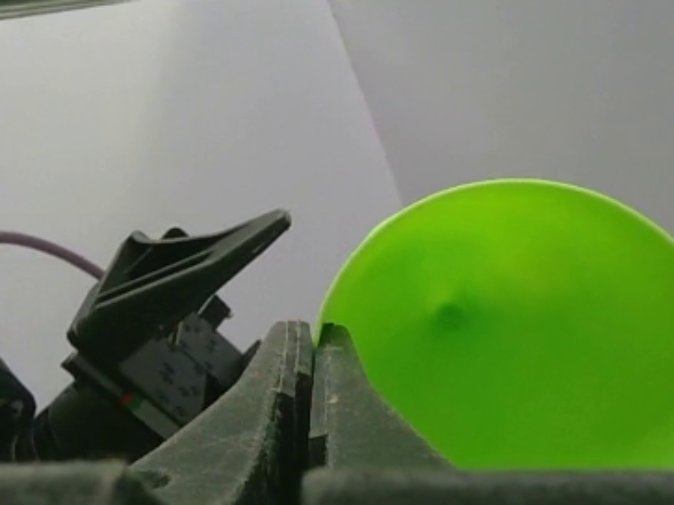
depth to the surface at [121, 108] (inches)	35
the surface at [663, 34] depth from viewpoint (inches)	25
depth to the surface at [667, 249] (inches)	6
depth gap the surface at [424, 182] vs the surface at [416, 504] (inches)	38
